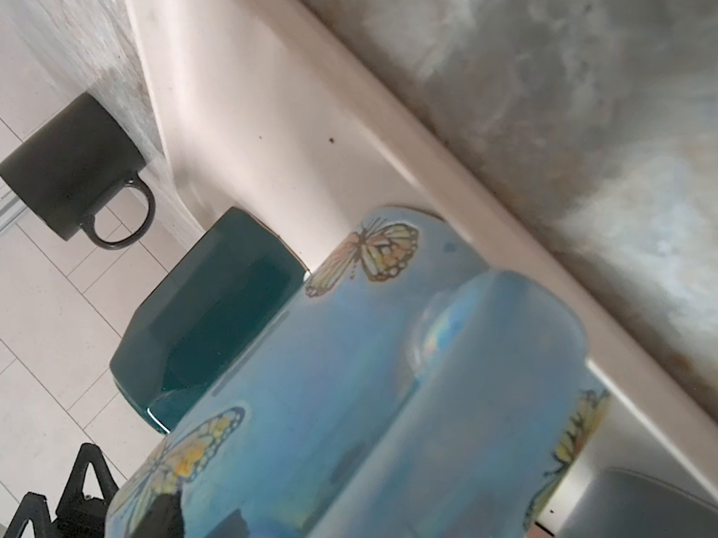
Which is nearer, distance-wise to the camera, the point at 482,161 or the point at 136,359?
the point at 482,161

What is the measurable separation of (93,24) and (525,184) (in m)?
0.25

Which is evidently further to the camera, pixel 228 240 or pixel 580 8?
pixel 228 240

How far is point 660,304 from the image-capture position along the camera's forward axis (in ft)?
0.35

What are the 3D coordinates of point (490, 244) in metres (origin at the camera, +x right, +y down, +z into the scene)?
(0.025, -0.005, 0.103)

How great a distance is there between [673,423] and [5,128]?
2.469 feet

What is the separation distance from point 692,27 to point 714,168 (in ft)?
0.07

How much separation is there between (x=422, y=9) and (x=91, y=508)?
0.46 metres

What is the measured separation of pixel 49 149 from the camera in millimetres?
359

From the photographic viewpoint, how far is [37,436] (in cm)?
69.4

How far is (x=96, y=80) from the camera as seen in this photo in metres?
0.33

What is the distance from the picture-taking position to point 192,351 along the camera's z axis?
25.0 cm

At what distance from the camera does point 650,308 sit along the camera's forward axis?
109mm

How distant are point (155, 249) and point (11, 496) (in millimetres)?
407

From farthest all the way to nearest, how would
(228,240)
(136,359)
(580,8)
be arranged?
(228,240)
(136,359)
(580,8)

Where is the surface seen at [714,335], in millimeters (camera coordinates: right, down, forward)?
(63, 11, 103)

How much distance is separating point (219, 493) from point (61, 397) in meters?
0.77

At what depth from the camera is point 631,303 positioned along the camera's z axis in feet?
0.37

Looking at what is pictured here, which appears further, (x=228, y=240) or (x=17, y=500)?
(x=17, y=500)

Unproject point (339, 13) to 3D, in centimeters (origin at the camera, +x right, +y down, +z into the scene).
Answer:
(-0.5, -5.1, 10.3)

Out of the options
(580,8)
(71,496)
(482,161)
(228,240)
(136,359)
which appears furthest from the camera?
(71,496)

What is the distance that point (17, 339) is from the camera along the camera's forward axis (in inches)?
27.47

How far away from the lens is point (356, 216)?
17.1 centimetres
